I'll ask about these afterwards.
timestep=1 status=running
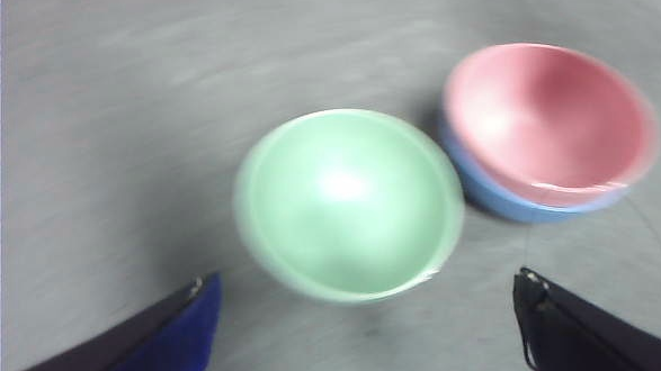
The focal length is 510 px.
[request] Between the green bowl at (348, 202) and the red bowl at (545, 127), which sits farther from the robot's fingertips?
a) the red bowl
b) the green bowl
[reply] a
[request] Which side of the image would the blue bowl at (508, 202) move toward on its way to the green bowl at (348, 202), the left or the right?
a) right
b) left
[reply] b
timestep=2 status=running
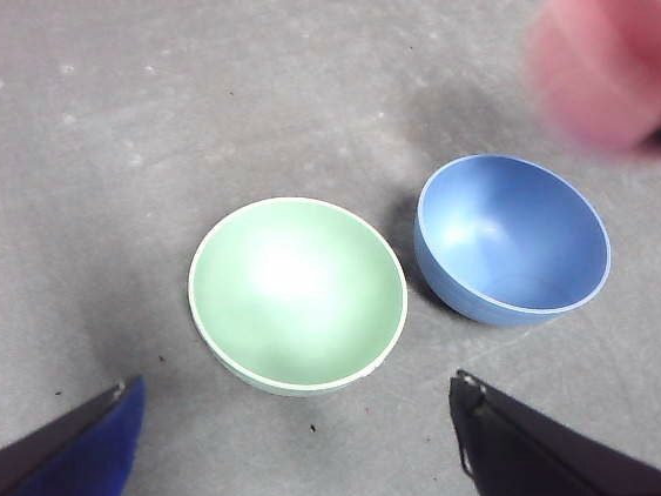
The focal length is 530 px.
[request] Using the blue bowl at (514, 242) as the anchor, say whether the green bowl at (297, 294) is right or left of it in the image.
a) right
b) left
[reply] b
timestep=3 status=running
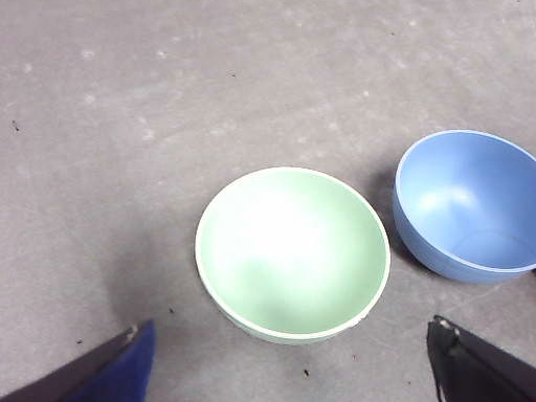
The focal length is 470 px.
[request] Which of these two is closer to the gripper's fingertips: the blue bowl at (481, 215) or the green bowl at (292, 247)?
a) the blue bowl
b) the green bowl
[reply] b
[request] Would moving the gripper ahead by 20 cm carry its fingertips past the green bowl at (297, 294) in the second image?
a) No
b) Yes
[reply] a
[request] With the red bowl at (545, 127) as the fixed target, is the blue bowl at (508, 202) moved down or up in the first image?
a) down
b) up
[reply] b
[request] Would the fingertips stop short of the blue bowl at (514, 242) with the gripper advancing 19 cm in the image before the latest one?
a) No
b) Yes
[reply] b
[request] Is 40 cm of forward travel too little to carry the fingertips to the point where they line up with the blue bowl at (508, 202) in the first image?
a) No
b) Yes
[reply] a
